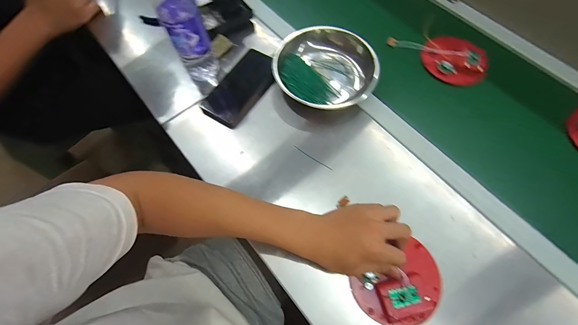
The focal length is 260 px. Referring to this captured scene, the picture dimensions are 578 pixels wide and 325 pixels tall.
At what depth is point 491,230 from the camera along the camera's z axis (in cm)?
39.6

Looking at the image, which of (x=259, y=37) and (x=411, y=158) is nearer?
(x=411, y=158)

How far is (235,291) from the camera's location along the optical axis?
1.562 ft

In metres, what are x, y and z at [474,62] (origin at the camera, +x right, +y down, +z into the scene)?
(0.358, -0.193, 0.510)

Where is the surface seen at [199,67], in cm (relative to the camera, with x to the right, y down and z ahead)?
(-17.1, -18.2, 50.7)

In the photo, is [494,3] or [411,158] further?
[494,3]

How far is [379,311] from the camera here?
13.66 inches

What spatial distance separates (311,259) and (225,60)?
1.360 ft

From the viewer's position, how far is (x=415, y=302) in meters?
0.335

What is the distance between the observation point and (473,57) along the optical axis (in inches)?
20.29

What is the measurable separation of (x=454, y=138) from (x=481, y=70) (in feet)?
0.942

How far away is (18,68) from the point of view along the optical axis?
1.786 ft

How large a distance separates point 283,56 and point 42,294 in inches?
18.17

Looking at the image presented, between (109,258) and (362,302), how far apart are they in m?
0.302

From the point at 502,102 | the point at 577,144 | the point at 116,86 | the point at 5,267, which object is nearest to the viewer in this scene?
the point at 5,267

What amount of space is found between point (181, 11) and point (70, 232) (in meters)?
0.393

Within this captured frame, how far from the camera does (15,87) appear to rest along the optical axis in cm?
55.5

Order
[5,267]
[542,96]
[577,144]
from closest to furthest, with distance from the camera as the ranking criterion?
1. [5,267]
2. [577,144]
3. [542,96]

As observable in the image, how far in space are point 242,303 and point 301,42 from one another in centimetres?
49.4

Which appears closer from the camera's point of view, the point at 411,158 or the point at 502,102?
the point at 411,158

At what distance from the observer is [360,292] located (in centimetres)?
35.6

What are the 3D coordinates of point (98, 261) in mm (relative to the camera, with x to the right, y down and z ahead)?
(-170, 88, 235)

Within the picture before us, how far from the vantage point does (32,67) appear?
0.560 metres
